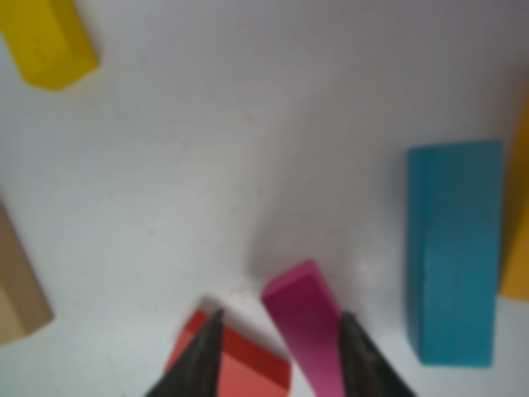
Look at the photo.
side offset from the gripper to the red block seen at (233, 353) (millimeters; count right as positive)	-26
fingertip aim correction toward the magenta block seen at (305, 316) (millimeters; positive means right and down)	[8, -3]
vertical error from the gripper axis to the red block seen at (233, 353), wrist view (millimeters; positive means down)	27
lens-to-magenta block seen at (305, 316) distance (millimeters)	95
